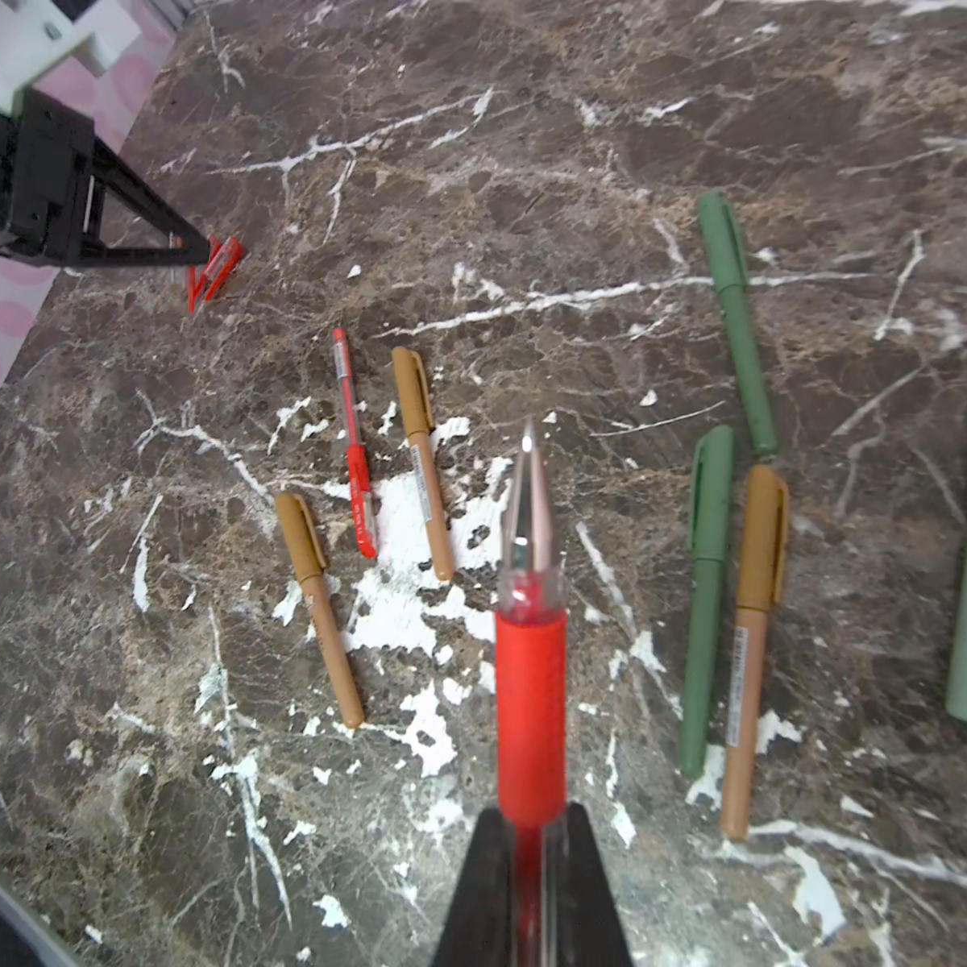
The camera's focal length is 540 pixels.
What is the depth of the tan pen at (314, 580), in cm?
29.7
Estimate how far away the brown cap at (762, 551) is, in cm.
21.6
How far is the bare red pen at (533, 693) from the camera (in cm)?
7.8
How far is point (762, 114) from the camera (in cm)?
29.9
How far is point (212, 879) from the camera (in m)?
0.285
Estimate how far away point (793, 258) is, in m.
0.269
